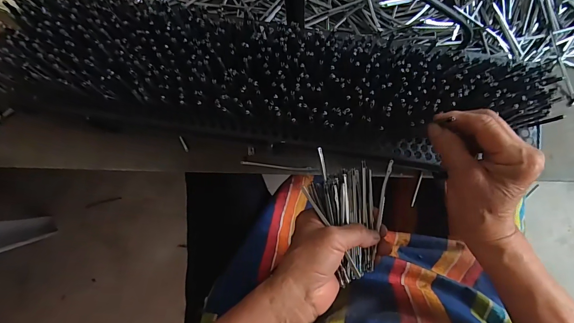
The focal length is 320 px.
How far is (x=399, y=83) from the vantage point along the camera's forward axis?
320mm

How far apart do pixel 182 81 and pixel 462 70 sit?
293 mm

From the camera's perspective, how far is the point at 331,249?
0.968 ft

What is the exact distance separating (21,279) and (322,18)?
1.026m

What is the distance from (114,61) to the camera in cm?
34.2

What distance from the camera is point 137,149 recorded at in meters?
0.452

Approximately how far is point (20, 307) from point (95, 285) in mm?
166

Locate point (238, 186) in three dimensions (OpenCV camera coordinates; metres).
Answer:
(-0.077, 0.040, 0.540)

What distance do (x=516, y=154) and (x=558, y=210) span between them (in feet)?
3.120

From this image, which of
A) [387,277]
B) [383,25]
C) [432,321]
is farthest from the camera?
[383,25]

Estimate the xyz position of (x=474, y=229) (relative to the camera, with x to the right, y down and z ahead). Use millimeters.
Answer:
(163, 59, 266)

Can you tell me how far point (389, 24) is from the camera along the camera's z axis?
0.434m

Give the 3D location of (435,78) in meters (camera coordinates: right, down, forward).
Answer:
(0.156, -0.087, 0.319)

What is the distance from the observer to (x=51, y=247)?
3.109ft

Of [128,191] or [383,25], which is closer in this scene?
[383,25]

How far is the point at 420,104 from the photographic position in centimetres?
31.8

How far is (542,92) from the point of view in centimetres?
31.6

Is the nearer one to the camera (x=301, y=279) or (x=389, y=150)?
(x=301, y=279)

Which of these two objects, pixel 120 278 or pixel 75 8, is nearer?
pixel 75 8

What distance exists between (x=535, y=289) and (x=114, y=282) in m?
1.070

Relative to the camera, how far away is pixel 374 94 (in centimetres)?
32.1

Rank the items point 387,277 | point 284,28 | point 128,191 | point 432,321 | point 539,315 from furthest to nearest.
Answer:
1. point 128,191
2. point 387,277
3. point 284,28
4. point 432,321
5. point 539,315

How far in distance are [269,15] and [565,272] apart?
113.0 centimetres
